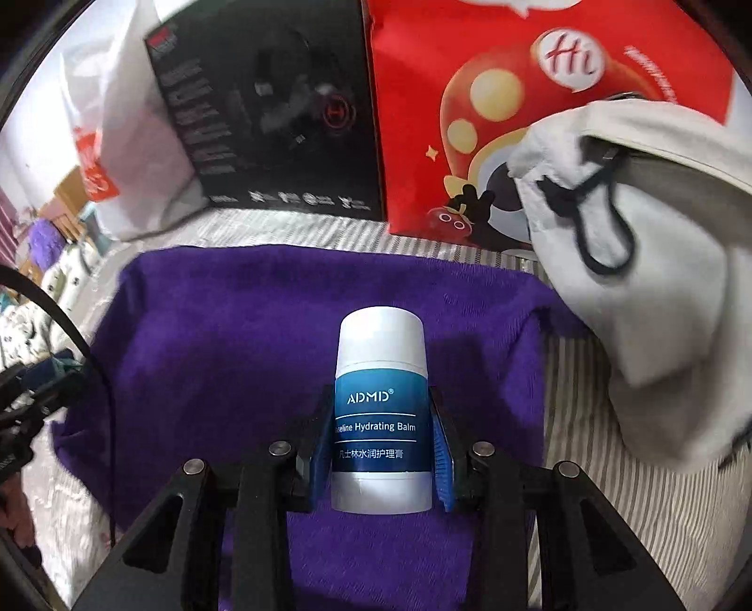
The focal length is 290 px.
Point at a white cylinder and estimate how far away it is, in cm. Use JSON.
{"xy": [382, 461], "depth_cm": 8.1}
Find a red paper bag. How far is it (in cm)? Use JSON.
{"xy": [432, 83], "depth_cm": 11.3}
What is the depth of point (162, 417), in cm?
15.3
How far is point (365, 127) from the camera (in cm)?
16.3
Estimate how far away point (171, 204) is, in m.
0.25
